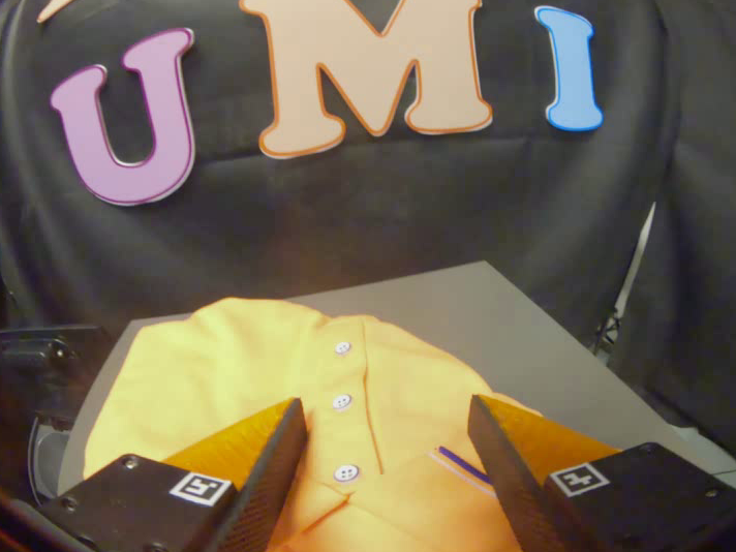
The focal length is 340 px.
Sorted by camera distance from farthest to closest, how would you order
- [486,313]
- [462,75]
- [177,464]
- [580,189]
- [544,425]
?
1. [580,189]
2. [462,75]
3. [486,313]
4. [544,425]
5. [177,464]

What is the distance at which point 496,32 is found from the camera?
35.7 cm

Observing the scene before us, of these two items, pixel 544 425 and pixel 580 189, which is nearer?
pixel 544 425

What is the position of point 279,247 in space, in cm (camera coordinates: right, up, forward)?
(-13.9, 5.0, 51.7)

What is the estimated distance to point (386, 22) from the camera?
1.090ft

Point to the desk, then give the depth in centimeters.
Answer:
[507, 324], 22.9 centimeters

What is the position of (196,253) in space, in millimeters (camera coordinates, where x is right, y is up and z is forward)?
(-280, 39, 503)

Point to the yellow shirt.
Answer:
(301, 374)

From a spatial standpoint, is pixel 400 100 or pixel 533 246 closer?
pixel 400 100

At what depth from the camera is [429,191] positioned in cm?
50.0

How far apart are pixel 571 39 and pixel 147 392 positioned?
76.4 cm

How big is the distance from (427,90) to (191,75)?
0.334m

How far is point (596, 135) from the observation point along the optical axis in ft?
1.587

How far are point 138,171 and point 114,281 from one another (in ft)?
0.807

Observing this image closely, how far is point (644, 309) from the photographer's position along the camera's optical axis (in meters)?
0.787

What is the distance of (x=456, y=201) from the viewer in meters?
0.517

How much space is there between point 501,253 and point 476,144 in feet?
0.794

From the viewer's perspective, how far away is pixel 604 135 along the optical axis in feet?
1.586

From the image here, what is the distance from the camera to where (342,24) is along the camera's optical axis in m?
0.326
